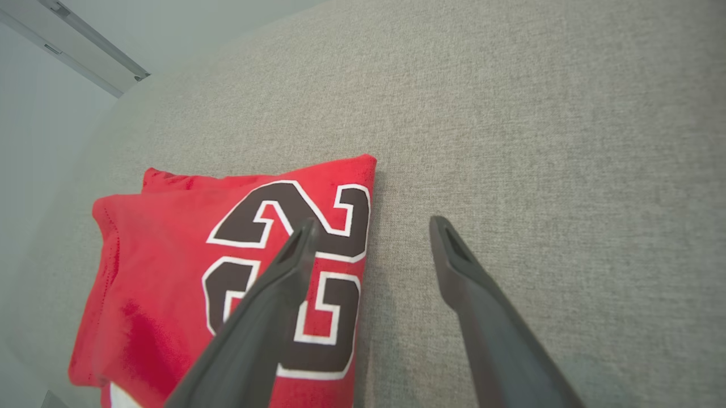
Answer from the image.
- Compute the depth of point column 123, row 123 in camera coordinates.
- Around 15.7in.
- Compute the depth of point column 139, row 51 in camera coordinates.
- Around 31.6in.
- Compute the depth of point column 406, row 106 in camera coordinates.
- Around 7.0in.
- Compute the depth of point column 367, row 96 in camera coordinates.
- Around 7.7in.
